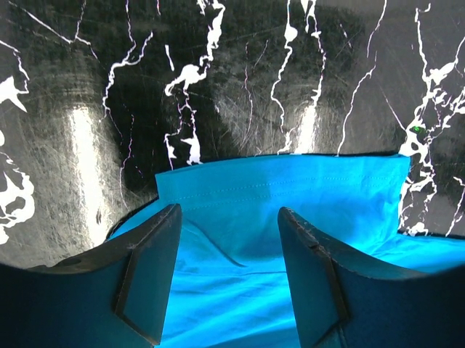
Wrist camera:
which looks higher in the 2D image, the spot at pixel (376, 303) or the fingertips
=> the fingertips
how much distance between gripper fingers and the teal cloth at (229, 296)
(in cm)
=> 8.4
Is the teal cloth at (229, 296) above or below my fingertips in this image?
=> below
